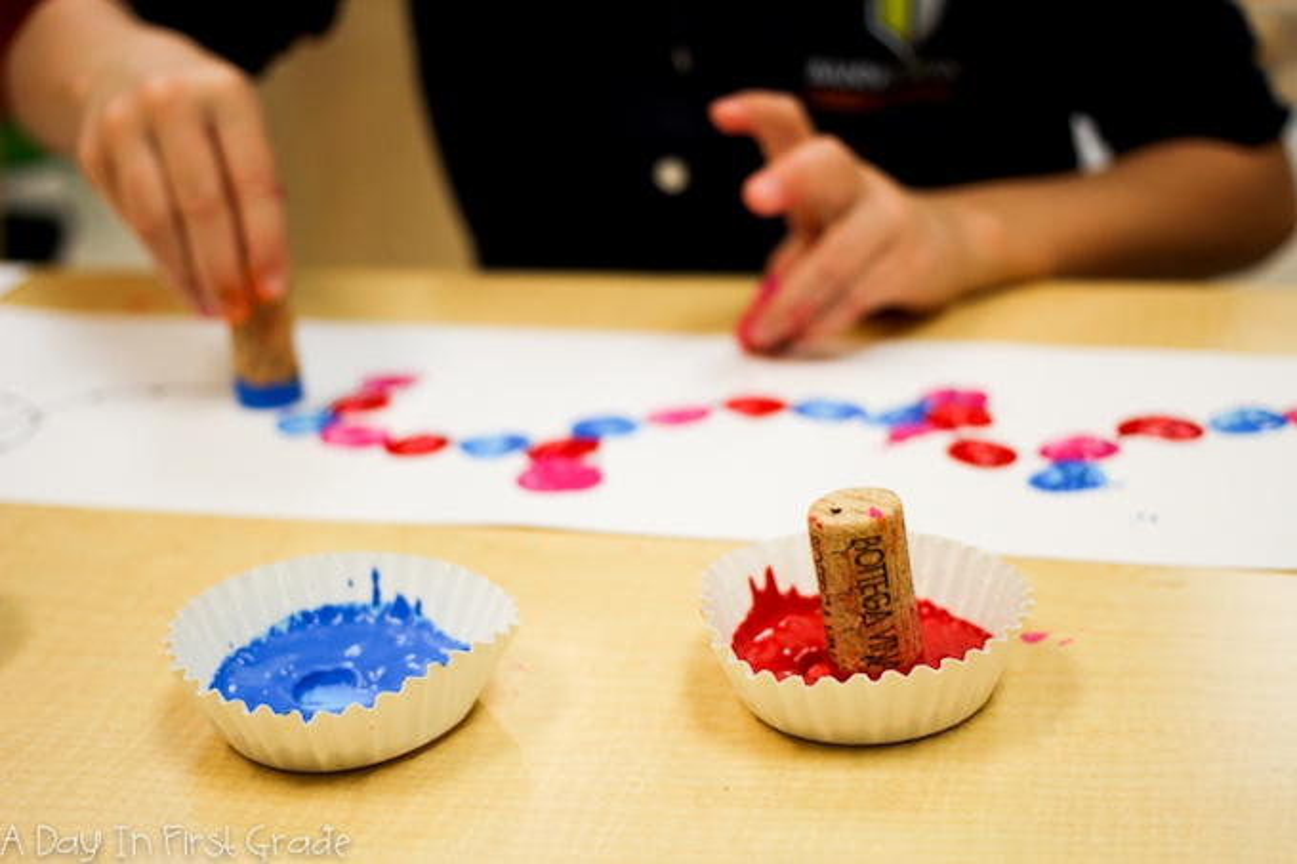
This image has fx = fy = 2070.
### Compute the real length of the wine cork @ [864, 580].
4.2cm

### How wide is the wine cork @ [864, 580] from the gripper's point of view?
2.0cm

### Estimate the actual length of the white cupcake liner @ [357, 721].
7.8cm

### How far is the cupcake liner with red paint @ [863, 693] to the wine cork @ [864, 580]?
2.6cm

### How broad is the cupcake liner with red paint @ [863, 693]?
6.6cm

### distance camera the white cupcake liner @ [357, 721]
44.3cm

